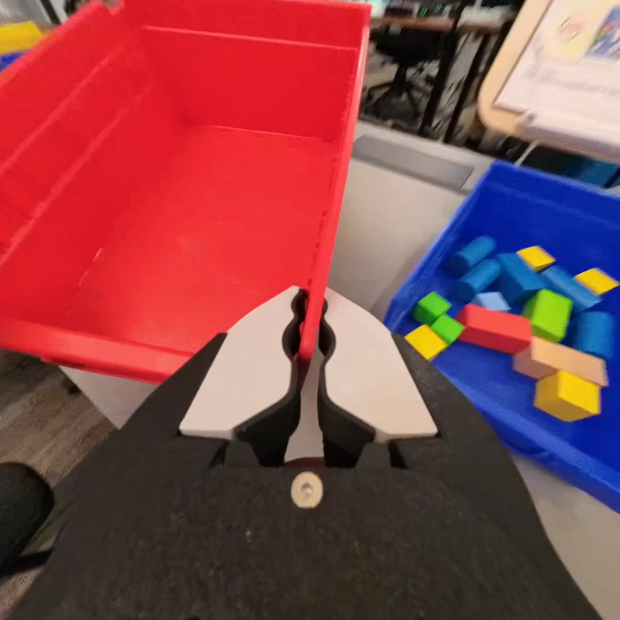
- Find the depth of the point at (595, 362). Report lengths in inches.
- Maybe 9.7 inches.
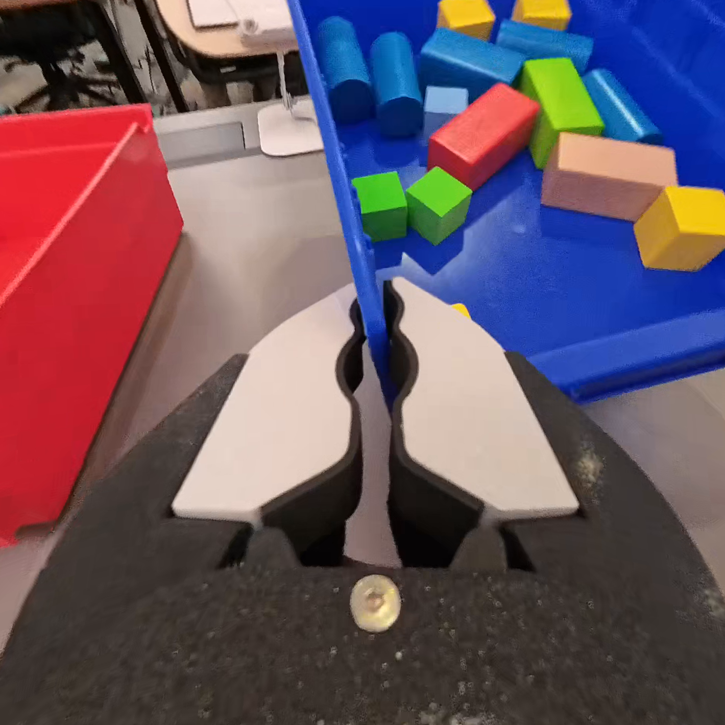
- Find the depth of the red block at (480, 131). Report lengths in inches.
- Maybe 8.0 inches.
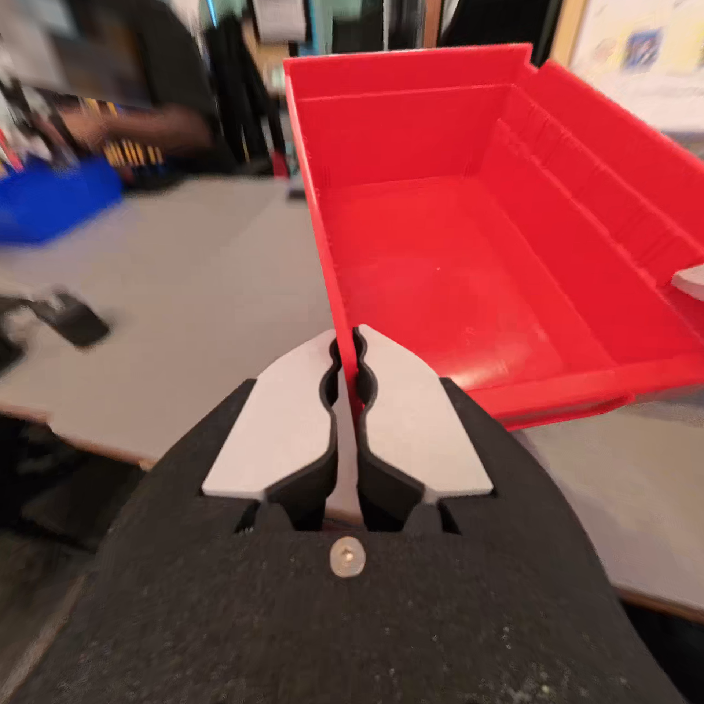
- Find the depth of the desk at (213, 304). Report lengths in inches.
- Maybe 16.9 inches.
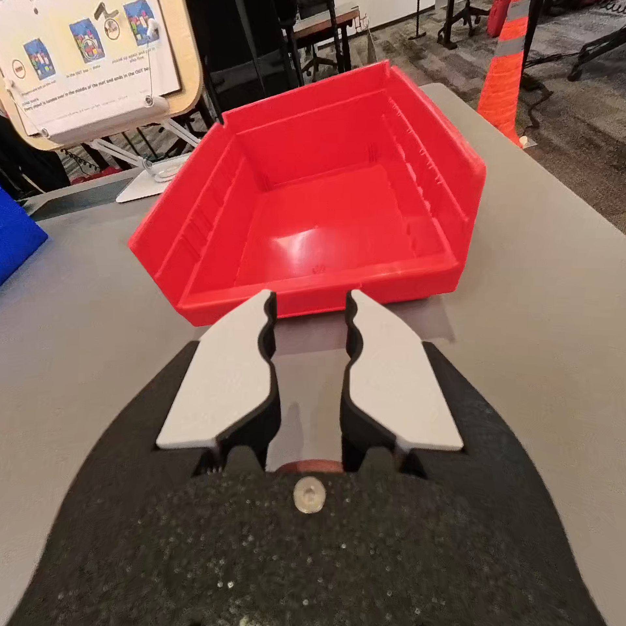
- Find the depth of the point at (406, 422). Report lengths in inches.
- Maybe 2.6 inches.
